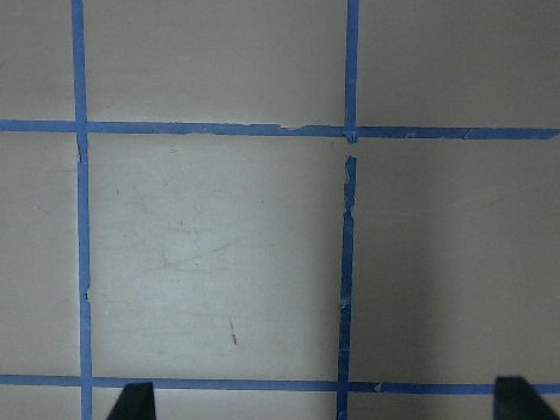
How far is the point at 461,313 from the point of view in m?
0.515

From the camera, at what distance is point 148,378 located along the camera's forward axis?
524 millimetres

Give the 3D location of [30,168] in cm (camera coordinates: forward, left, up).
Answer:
(49.3, 22.3, 3.7)

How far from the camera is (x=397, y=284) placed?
1.675 ft

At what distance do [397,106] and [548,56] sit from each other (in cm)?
13.8

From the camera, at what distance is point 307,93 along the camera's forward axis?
483 mm

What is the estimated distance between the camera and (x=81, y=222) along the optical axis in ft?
1.643

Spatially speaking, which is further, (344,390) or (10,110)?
(344,390)

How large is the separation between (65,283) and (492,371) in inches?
15.95

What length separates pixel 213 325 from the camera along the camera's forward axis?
20.32 inches

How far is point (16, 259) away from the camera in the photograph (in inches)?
19.91

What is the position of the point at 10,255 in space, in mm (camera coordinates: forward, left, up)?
(505, 246, -42)

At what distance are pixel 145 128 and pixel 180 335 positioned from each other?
7.62 inches

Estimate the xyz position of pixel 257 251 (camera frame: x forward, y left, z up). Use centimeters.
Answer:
(50.5, 2.1, -3.7)

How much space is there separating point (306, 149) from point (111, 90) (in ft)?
0.587

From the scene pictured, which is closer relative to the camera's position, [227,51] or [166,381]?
[227,51]

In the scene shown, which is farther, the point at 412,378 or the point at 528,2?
the point at 412,378

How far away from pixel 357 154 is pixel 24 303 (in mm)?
334

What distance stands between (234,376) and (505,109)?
346 millimetres

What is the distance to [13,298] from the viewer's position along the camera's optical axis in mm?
512

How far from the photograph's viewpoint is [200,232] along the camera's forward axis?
502 mm
